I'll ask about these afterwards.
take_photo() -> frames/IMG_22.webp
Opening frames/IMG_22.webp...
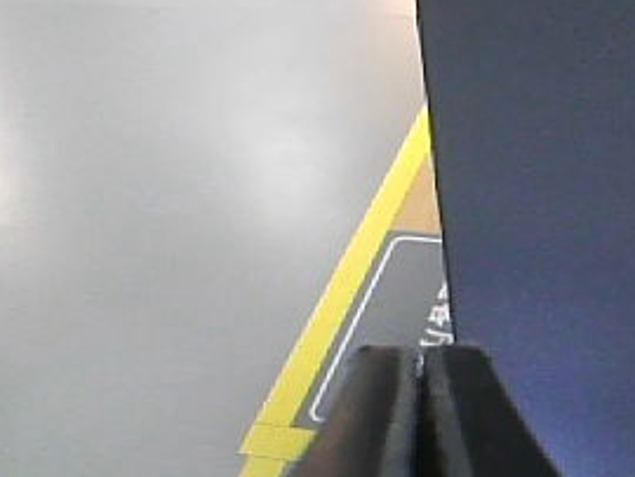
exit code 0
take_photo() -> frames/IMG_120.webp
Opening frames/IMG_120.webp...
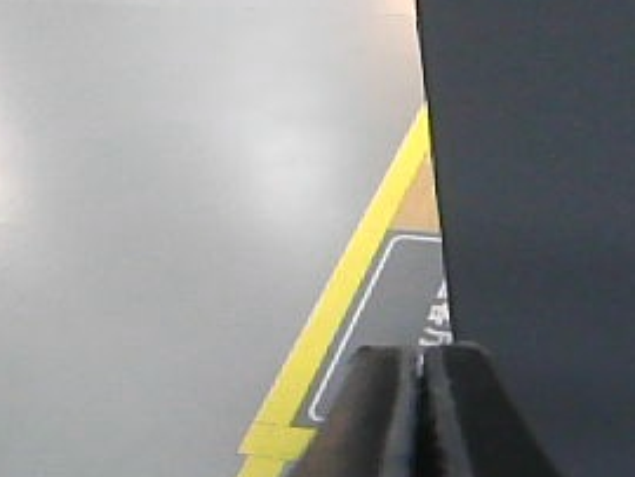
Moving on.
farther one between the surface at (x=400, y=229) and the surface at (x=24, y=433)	surface at (x=400, y=229)
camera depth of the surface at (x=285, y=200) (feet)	6.9
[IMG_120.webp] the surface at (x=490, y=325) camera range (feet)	1.8
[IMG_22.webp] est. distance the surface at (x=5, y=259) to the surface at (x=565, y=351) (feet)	5.6
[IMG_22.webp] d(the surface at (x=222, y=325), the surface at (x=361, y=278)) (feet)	0.8
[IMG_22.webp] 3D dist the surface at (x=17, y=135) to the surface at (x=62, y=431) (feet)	3.0
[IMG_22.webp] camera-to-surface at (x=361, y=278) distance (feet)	6.3
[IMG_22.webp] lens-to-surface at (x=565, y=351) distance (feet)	1.8
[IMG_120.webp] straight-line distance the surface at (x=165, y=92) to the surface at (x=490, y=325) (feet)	6.7
